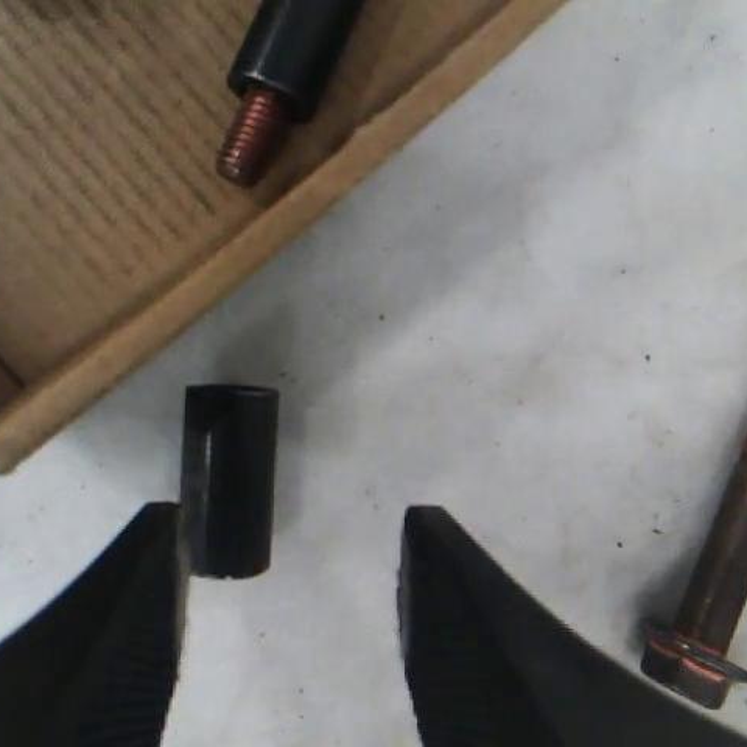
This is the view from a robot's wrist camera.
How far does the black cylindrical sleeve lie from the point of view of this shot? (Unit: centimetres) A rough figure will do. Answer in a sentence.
The black cylindrical sleeve has a depth from the camera of 14 centimetres.
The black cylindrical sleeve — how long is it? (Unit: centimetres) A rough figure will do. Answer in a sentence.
Physically, the black cylindrical sleeve is about 3 centimetres in length.
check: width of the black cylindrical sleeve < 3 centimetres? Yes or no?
yes
